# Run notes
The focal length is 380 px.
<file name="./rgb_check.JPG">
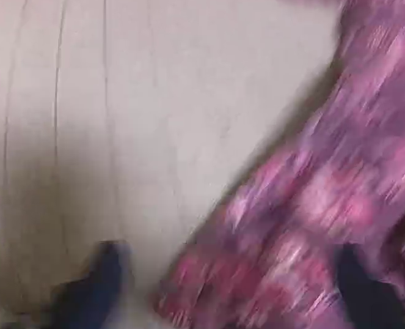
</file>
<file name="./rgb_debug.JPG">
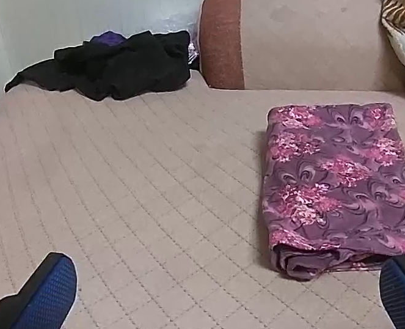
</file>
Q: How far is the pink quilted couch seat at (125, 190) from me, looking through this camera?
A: The depth is 55.4 centimetres.
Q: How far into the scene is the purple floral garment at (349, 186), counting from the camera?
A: It's 44.6 centimetres away.
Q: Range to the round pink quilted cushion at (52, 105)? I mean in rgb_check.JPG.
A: Maybe 26.2 centimetres.
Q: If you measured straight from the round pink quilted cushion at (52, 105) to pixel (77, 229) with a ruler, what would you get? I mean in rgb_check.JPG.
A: About 9.9 centimetres apart.
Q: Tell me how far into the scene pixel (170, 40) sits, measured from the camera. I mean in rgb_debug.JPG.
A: That's 82.8 centimetres.
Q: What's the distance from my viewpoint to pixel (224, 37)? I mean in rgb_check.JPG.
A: Approximately 32.5 centimetres.
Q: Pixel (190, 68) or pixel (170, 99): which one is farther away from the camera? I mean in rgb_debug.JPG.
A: Pixel (190, 68), it's more distant.
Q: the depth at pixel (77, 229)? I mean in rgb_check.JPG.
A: I'd say 22.2 centimetres.
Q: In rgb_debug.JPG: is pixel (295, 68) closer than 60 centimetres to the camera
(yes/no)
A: no
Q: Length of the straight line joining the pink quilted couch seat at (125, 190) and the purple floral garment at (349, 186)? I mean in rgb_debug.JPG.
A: Approximately 32.0 centimetres.
